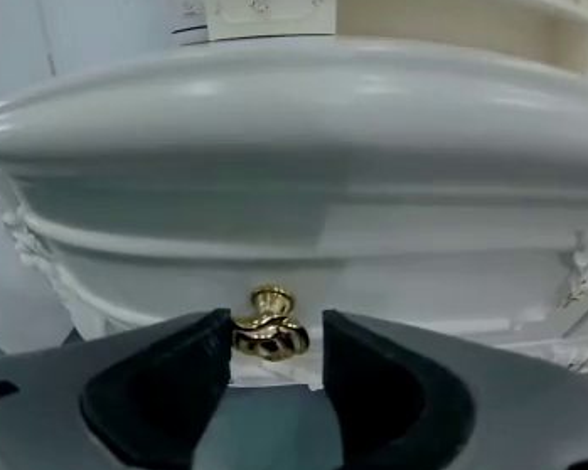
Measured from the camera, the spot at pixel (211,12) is 241 mm away.
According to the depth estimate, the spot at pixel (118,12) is 348 mm from the camera.
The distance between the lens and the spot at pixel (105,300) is 124 mm.
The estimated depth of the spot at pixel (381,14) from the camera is 249 mm.
